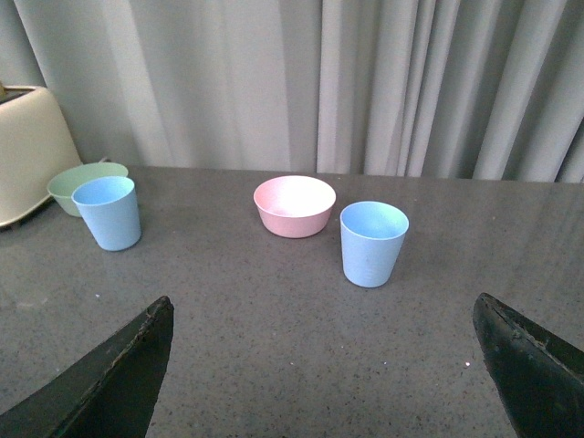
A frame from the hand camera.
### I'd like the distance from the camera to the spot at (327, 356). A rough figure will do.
36 cm

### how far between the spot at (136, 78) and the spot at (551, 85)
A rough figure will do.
70 cm

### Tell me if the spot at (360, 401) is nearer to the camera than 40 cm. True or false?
true

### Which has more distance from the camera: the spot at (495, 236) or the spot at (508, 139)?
the spot at (508, 139)

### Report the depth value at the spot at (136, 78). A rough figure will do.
64 cm

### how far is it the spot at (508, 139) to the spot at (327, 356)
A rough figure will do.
52 cm

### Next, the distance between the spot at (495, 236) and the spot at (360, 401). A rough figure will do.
35 cm

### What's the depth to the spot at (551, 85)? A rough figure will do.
59 cm

